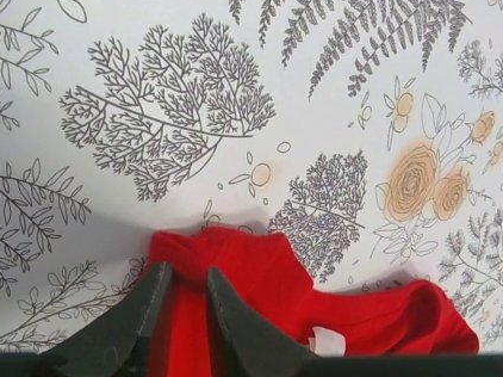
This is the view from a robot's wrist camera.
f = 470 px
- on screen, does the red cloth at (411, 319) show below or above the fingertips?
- In the camera image, the red cloth at (411, 319) is below the fingertips.
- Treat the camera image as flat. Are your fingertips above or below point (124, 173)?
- In the camera image, the fingertips are below point (124, 173).
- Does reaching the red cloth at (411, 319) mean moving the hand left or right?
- Confirmed: right.
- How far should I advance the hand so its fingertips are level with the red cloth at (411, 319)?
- Around 0.037 m to go.
